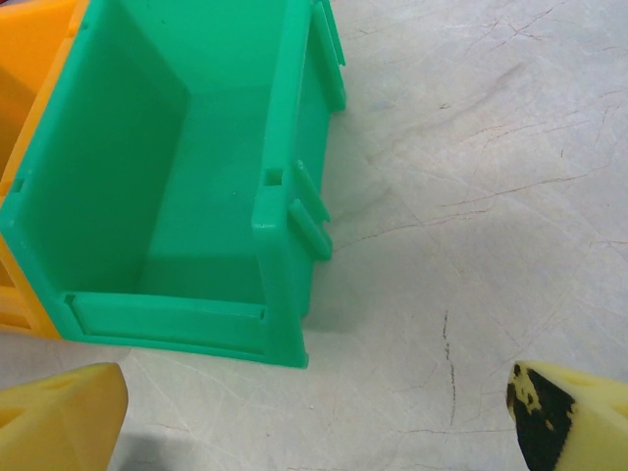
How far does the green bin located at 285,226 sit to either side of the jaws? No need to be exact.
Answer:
0.01 metres left
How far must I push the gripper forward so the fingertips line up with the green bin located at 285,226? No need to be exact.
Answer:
about 0.04 metres
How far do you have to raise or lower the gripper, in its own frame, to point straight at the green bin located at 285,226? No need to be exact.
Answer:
0.02 metres up
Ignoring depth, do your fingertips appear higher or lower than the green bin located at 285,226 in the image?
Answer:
lower
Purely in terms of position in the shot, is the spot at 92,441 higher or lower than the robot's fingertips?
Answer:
lower
